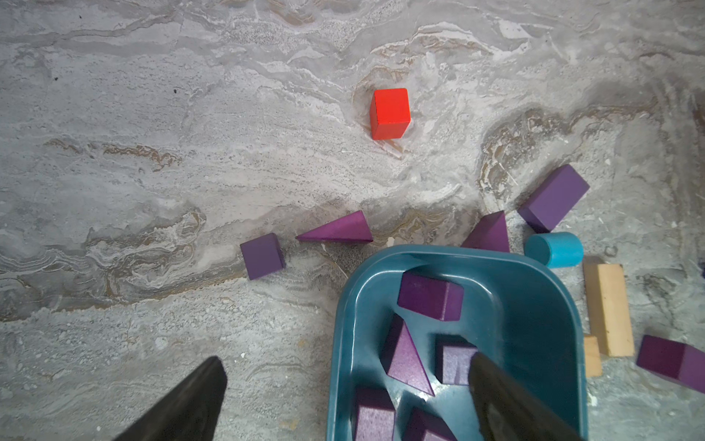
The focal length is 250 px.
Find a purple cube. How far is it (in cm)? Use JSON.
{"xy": [263, 255], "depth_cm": 20.6}
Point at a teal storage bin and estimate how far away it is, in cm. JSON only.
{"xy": [534, 263], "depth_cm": 16.6}
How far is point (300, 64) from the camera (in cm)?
24.2
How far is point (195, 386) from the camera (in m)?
0.078
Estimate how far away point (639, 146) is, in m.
0.250
